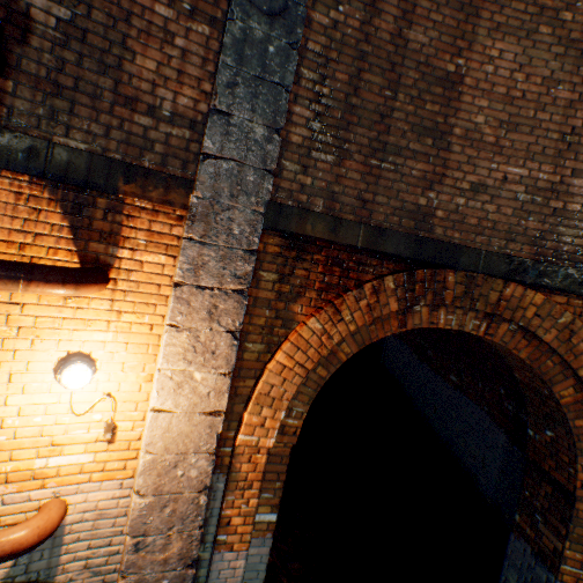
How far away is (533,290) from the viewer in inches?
153

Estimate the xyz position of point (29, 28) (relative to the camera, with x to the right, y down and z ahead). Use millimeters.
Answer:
(-1850, -1872, 2595)

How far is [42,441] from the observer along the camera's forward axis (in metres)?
3.23

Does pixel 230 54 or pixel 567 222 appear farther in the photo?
pixel 567 222

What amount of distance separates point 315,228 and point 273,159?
782mm

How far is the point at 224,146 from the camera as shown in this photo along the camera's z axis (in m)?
3.19

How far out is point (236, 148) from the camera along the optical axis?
10.6ft

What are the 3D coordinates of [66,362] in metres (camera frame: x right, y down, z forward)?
(-1.81, 0.56, 3.14)

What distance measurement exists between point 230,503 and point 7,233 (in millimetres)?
3151

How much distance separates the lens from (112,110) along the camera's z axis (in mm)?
2957

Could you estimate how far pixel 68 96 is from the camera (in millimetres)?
2803

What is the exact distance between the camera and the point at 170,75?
10.2 ft

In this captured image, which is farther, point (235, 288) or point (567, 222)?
point (567, 222)

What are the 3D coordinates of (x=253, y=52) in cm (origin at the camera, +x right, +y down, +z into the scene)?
(-32, -210, 313)

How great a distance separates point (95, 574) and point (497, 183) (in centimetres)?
557

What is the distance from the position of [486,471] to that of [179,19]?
327 inches

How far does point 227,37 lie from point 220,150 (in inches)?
37.2

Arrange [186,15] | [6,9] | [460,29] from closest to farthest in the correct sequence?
[6,9]
[186,15]
[460,29]

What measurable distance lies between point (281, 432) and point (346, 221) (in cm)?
232

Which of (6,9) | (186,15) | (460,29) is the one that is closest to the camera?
(6,9)

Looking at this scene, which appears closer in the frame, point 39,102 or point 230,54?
point 39,102

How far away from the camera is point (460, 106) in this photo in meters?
3.83

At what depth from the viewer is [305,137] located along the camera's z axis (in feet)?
11.8
